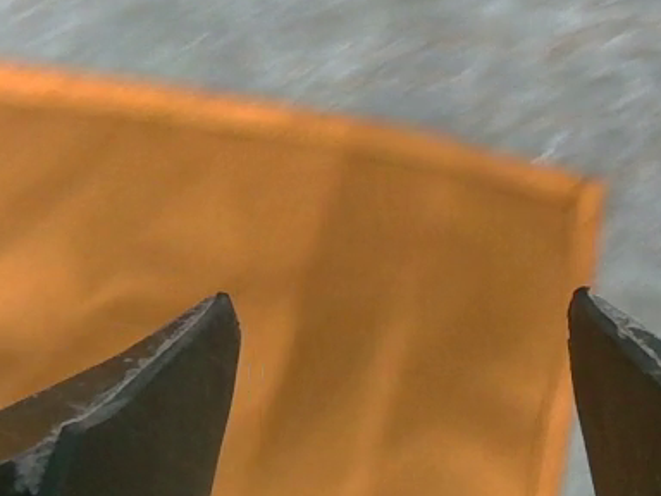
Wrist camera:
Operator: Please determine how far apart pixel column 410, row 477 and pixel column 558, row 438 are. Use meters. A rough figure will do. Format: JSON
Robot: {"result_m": 0.04}
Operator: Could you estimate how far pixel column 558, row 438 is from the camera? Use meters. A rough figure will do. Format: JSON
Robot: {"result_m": 0.21}
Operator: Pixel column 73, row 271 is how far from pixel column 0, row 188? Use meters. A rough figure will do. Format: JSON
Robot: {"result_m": 0.03}
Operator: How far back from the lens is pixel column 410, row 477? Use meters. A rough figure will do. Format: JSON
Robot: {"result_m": 0.21}
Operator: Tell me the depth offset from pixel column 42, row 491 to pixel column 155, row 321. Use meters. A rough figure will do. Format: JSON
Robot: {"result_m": 0.13}
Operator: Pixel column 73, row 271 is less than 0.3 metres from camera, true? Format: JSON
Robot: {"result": true}
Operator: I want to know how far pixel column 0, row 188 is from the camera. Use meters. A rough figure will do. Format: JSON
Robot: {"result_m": 0.20}
